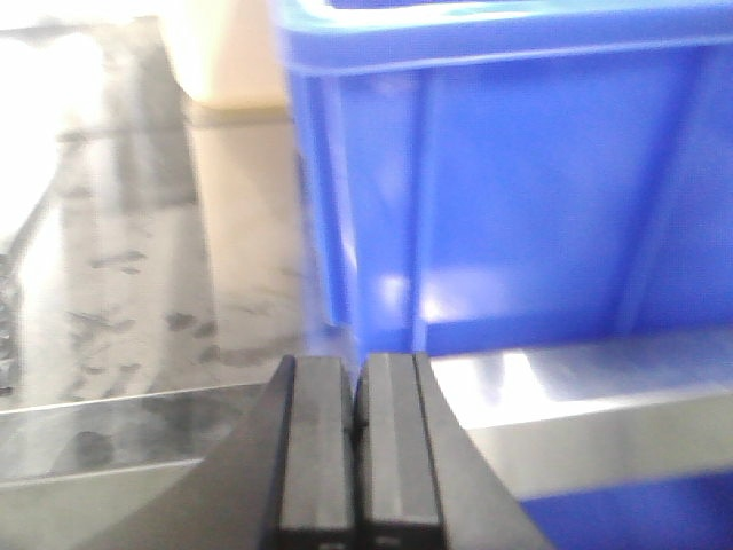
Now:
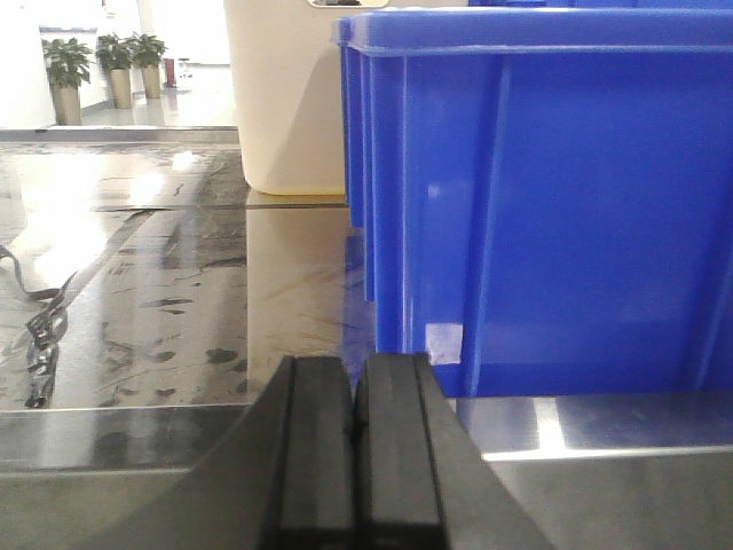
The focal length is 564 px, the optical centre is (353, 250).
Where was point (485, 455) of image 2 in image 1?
hidden
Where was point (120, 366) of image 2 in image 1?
[82, 340]
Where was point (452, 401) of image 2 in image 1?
hidden
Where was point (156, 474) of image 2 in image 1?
[133, 472]
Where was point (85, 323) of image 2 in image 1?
[39, 292]
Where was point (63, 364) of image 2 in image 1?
[24, 343]
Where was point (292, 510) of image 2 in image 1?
on the gripper
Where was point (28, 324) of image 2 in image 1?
out of view
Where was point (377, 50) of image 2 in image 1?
[305, 70]
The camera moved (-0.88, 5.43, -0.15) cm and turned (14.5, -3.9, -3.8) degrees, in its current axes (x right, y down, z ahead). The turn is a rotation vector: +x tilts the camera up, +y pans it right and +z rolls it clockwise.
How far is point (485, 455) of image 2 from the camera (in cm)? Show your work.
Same point in image 1: hidden, so can't triangulate
Depth ≈ 20.5 cm
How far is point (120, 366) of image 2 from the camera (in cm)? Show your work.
Same point in image 1: (82, 340)
Lens distortion: small
With the camera's turn undone = (82, 340) rotated by (-14.5, 3.9, 3.8) degrees = (100, 472)
Parallax in y = 472 − 366 = 106 px
Pixels from centre = 472 − 250 = 222 px
Depth = (focal length × move down − pixels from centre × move ahead) ÷ parallax = (564 × 5.43 − 222 × (-0.15)) ÷ 106 = (3062.52 − (-33.3)) ÷ 106 = 3095.82 ÷ 106 = 29.2 cm
